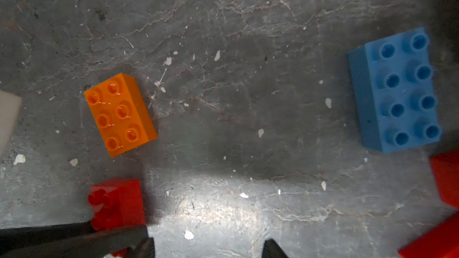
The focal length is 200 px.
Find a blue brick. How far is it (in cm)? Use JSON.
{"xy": [395, 92], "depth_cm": 11.9}
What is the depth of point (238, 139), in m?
0.151
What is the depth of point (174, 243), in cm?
16.6
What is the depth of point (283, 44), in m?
0.140
